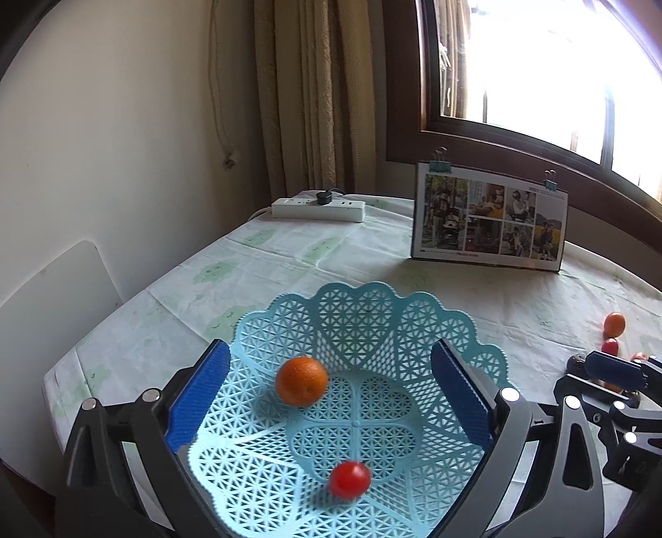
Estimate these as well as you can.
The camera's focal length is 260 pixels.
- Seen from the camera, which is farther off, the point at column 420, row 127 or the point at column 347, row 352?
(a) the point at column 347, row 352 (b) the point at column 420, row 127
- (b) the point at column 420, row 127
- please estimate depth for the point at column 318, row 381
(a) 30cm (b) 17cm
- (b) 17cm
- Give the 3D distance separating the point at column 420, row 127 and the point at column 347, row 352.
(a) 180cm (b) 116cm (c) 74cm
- (c) 74cm
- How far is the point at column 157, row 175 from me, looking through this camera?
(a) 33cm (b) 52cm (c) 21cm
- (b) 52cm
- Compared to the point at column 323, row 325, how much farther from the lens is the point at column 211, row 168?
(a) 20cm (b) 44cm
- (b) 44cm
